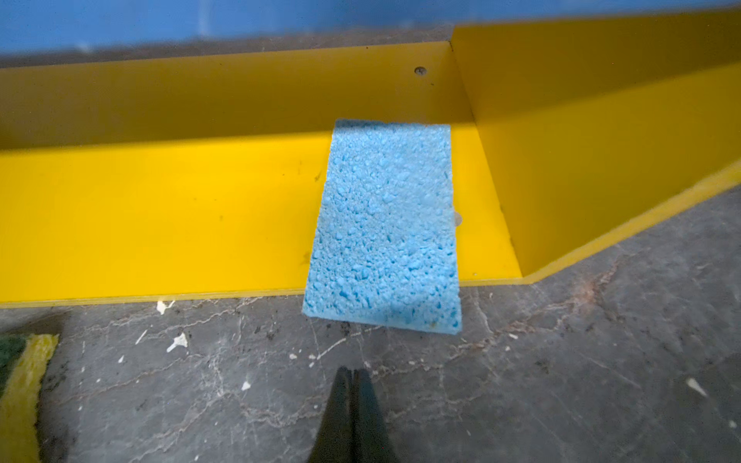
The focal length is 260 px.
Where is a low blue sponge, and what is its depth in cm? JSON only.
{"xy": [384, 267], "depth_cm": 13.3}
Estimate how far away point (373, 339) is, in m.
0.14
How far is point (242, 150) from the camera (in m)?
0.18
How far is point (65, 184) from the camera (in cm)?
17.4
